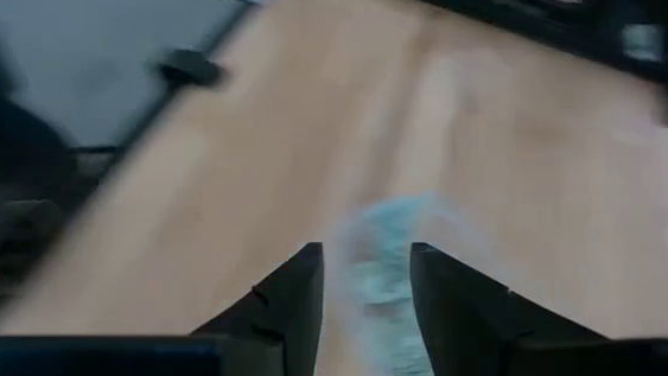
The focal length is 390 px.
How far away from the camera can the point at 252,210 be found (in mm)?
259

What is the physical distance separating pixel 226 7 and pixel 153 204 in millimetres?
224

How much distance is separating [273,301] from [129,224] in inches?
8.07

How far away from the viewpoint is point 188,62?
1.031 ft

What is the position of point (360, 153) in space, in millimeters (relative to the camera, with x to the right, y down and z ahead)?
(20, -27, 303)

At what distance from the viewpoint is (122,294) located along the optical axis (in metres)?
0.215

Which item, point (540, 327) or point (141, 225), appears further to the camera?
point (141, 225)

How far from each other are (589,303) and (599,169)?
0.447ft

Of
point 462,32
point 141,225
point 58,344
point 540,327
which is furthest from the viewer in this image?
point 462,32

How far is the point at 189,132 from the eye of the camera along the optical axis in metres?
0.284

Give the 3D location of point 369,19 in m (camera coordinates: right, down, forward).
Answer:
(0.037, -0.176, 0.402)

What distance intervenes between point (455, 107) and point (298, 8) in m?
0.186

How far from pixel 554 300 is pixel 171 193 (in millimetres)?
270

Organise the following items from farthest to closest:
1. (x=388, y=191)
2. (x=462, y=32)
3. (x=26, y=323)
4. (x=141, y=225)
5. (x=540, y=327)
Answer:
1. (x=462, y=32)
2. (x=388, y=191)
3. (x=141, y=225)
4. (x=26, y=323)
5. (x=540, y=327)

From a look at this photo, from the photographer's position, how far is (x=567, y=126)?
1.200 feet

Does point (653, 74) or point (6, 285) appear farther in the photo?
point (653, 74)

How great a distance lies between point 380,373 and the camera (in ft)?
0.705

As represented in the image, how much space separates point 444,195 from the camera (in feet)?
0.967

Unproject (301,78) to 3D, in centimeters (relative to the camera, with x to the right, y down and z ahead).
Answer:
(-2.8, -9.5, 33.6)

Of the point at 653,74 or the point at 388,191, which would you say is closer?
the point at 388,191

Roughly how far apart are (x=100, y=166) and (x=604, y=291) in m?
0.361

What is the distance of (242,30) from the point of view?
0.357 meters

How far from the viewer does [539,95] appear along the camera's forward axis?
1.261ft
